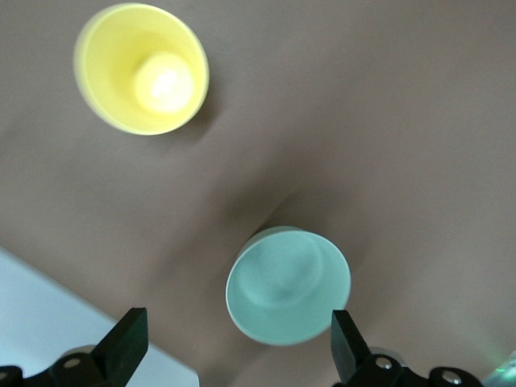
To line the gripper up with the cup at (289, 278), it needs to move 4.1 centimetres right.
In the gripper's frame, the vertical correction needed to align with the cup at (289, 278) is 4.3 centimetres down.
